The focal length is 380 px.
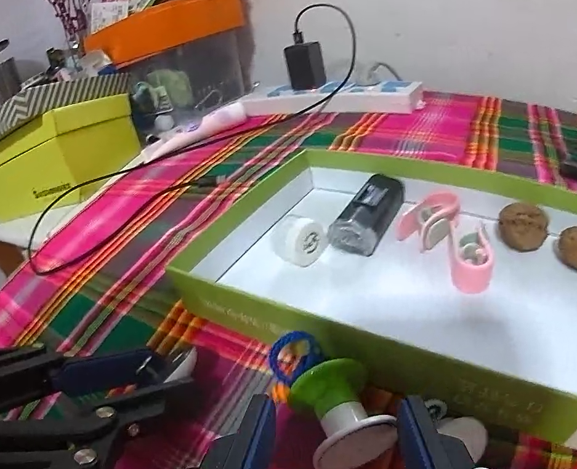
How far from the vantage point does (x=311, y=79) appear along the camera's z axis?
48.6cm

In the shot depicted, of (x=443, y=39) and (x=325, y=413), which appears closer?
(x=325, y=413)

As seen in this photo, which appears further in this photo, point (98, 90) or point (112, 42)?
point (112, 42)

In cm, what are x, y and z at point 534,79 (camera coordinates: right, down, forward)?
(35.1, -25.6, 44.9)

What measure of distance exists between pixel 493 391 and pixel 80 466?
134 mm

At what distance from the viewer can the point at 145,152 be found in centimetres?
47.9

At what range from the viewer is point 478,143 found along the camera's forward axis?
12.87 inches

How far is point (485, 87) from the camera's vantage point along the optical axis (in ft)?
1.645

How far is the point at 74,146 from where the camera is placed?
417mm

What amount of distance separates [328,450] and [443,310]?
0.097 meters

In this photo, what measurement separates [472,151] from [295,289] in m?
0.221

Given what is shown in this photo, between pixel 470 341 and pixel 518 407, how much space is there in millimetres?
51

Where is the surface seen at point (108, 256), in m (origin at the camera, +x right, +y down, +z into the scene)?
(-0.154, 0.012, 0.299)

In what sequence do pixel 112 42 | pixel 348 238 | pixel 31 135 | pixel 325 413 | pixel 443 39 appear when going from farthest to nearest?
pixel 112 42
pixel 443 39
pixel 31 135
pixel 348 238
pixel 325 413

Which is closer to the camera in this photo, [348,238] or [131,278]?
[348,238]

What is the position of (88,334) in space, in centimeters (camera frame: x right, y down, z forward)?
(-13.6, 6.0, 22.3)

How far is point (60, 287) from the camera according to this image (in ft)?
0.928

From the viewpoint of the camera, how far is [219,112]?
0.484 meters

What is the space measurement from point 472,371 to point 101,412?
12.9 cm

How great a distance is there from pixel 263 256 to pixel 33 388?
0.509 ft

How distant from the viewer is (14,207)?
48.8cm

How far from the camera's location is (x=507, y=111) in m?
0.402

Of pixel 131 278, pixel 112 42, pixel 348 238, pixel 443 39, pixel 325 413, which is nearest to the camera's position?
pixel 325 413
